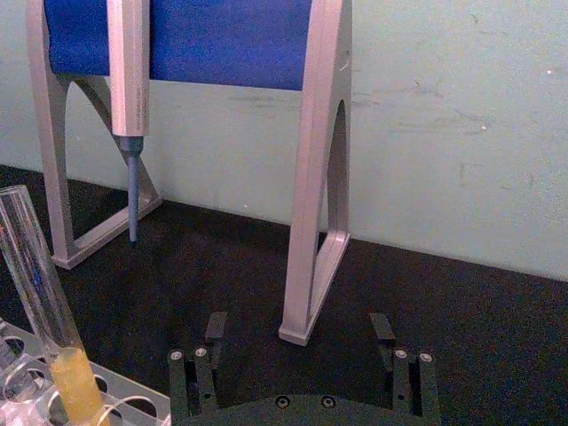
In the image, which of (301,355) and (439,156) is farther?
(439,156)

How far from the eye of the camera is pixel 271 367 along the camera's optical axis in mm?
289

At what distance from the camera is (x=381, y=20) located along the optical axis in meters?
0.317

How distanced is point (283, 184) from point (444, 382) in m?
0.274

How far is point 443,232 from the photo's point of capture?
15.61 inches

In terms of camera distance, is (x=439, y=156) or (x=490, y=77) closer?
(x=490, y=77)

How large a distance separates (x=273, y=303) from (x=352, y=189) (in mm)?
161

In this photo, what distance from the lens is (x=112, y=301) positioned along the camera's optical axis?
35.0 centimetres

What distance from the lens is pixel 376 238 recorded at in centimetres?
43.1

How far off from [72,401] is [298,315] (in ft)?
0.556

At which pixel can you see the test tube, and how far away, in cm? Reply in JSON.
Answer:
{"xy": [40, 284], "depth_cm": 17.0}

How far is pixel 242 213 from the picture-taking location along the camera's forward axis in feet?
1.617

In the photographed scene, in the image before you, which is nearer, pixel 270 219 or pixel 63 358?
pixel 63 358

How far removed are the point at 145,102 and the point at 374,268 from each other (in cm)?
28.3

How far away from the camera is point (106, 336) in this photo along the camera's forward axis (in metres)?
0.313

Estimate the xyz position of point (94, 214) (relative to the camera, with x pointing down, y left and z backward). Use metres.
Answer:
(0.001, 0.269, -0.499)

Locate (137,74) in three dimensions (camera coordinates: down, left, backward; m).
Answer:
(-0.109, 0.113, -0.271)

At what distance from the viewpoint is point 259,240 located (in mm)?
439
